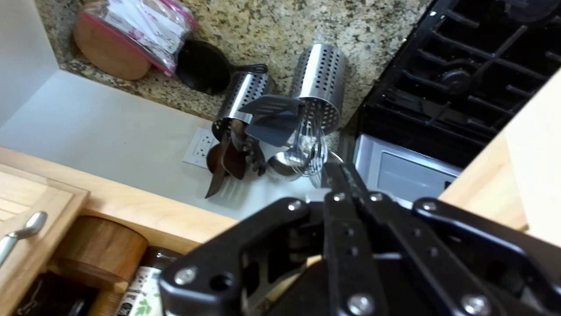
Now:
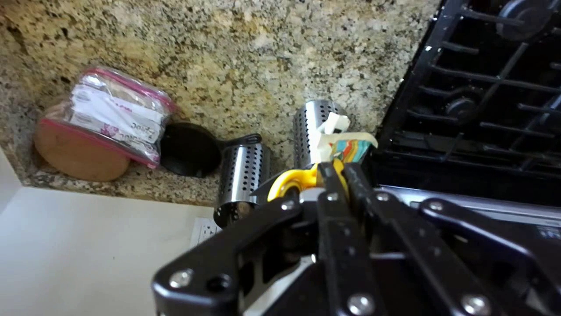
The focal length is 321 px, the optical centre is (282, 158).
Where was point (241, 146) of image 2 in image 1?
[249, 73]
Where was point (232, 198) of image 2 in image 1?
[230, 115]
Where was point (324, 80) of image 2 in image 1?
[333, 26]
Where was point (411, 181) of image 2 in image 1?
[397, 139]
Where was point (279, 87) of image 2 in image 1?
[291, 25]
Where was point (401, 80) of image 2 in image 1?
[404, 40]
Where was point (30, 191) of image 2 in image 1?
[64, 75]
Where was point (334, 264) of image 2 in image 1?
on the gripper
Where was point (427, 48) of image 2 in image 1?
[432, 13]
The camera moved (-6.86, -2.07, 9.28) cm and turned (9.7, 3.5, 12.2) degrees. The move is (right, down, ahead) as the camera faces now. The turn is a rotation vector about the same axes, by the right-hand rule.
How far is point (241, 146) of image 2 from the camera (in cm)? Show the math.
In image 1: (249, 73)
Lens distortion: small
Without the rotation = (249, 73) rotated by (-9.7, -3.5, -12.2) degrees = (219, 139)
Disparity in x = 219 - 241 = -22 px
Pixels from centre = 219 - 282 = -63 px
Depth = (focal length × move right - pixels from centre × move ahead) / disparity = (321 × (-6.86) - (-63) × 9.28) / (-22) = (-2202.06 - (-584.64)) / (-22) = -1617.42 / (-22) = 73.5 cm
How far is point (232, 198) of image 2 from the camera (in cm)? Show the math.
In image 1: (230, 115)
Lens distortion: small
Without the rotation = (230, 115) rotated by (-9.7, -3.5, -12.2) degrees = (208, 183)
Disparity in x = 208 - 232 = -24 px
Pixels from centre = 208 - 282 = -74 px
Depth = (focal length × move right - pixels from centre × move ahead) / disparity = (321 × (-6.86) - (-74) × 9.28) / (-24) = (-2202.06 - (-686.72)) / (-24) = -1515.34 / (-24) = 63.1 cm
